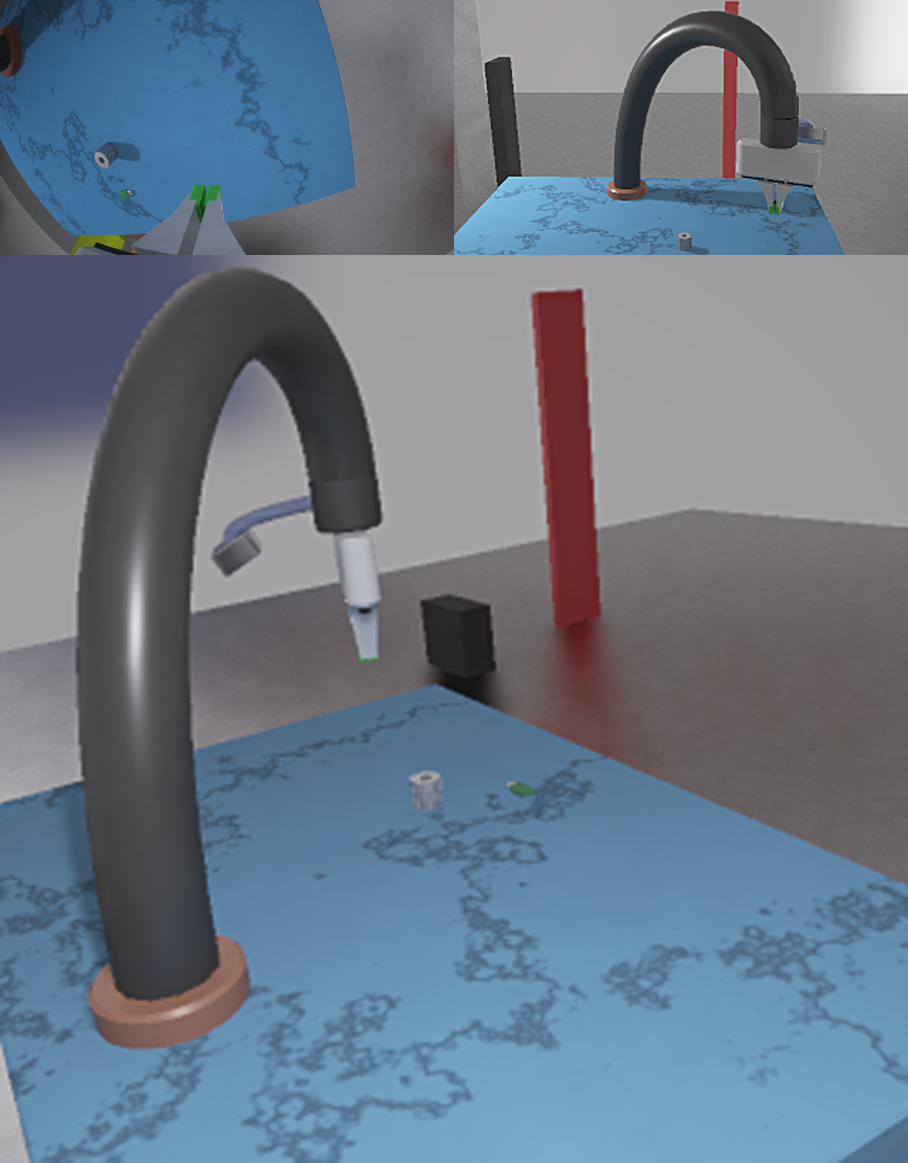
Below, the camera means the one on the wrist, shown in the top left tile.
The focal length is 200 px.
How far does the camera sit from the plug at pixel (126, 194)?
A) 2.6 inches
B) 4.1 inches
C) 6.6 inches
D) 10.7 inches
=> D)
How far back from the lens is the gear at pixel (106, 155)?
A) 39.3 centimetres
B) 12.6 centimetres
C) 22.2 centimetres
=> C)
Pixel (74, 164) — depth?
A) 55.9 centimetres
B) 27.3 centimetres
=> B)
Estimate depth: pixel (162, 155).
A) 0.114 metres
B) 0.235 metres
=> B)
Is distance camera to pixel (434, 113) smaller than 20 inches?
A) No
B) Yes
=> A)
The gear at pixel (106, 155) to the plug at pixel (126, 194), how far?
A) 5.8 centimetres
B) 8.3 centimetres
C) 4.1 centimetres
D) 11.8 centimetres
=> B)
